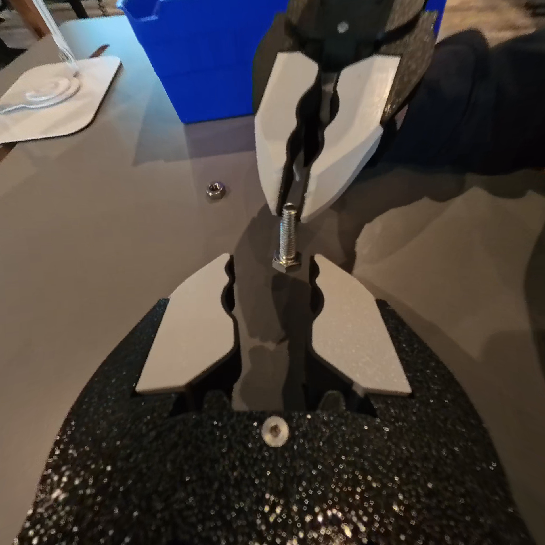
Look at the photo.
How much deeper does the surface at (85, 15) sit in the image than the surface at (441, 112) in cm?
189.6cm.
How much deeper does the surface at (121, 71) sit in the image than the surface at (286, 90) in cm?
25.3cm.
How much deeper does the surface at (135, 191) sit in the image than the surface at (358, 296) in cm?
14.2cm.
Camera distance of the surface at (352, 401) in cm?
6.5cm.
